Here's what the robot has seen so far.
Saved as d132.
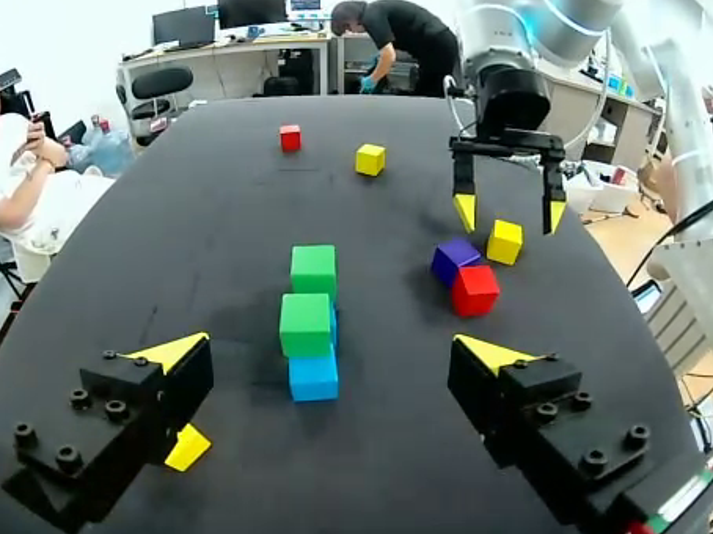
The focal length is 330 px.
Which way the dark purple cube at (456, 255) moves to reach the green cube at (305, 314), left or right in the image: left.
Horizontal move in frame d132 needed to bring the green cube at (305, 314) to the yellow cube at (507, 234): right.
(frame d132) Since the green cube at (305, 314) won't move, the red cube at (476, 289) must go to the left in the image to meet it.
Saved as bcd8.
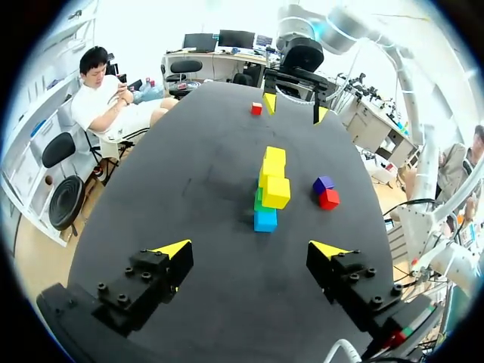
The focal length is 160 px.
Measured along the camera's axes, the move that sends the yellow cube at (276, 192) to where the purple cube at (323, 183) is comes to 0.12 meters right, 0.01 meters up and 0.11 meters forward.
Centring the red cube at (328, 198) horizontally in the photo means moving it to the left.
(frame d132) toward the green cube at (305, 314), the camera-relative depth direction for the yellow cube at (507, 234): closer
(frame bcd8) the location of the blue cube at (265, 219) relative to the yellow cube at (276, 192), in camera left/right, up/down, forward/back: 0.01 meters left, 0.04 meters down and 0.04 meters forward
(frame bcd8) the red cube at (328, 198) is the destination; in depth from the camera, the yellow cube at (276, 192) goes farther
